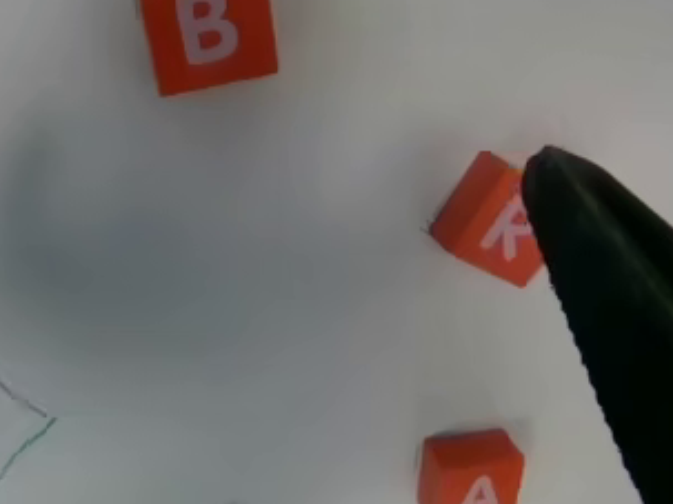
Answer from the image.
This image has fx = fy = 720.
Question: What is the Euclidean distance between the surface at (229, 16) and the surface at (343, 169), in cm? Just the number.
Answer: 6.2

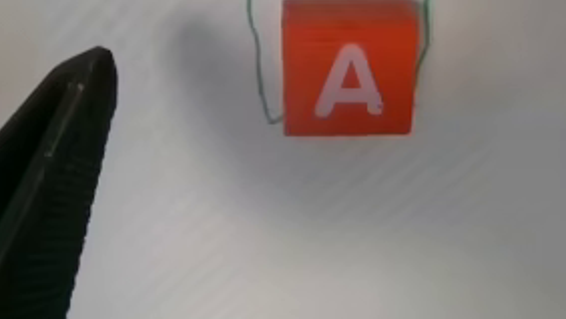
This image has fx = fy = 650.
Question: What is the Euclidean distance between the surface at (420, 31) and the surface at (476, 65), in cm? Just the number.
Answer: 1.7

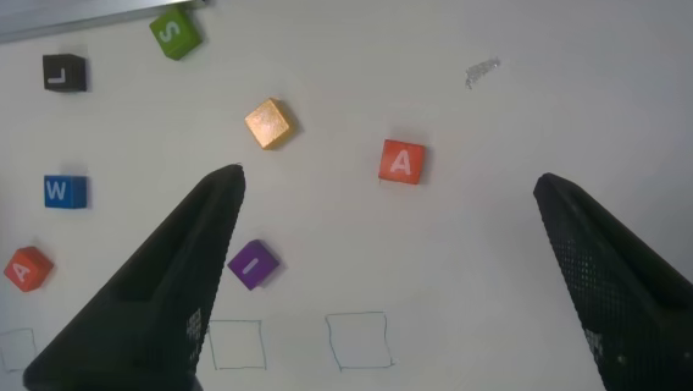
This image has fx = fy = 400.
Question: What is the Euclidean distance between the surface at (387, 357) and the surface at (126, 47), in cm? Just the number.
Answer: 35.0

